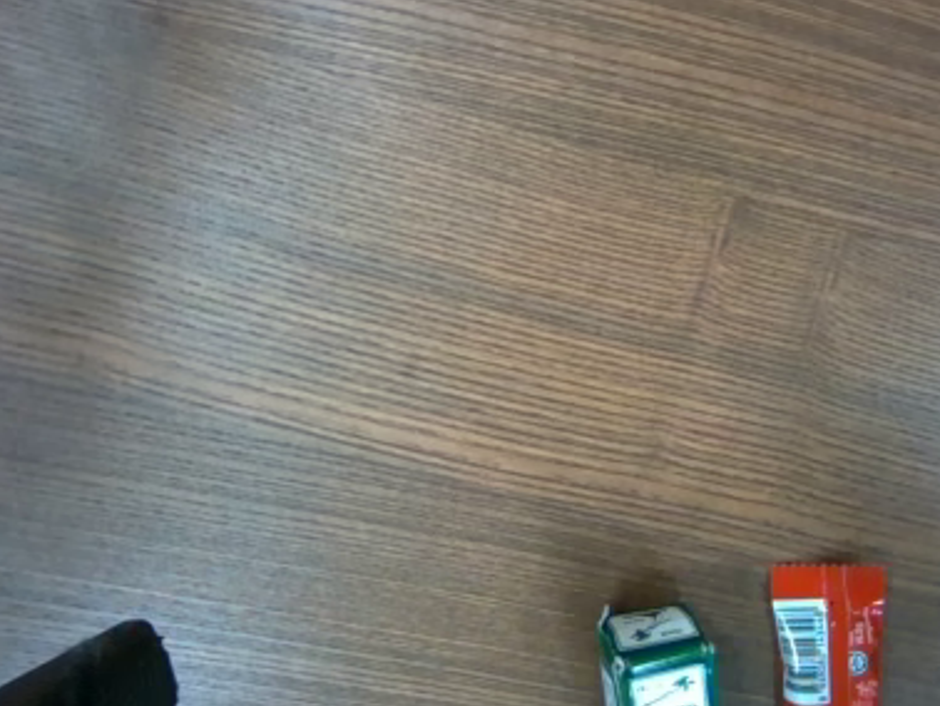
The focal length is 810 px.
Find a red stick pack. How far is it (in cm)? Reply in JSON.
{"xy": [826, 592], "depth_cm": 24.7}
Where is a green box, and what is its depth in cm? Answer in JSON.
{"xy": [660, 660], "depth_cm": 22.2}
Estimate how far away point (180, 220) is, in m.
0.222
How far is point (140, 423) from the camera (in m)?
0.227
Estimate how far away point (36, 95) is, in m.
0.215
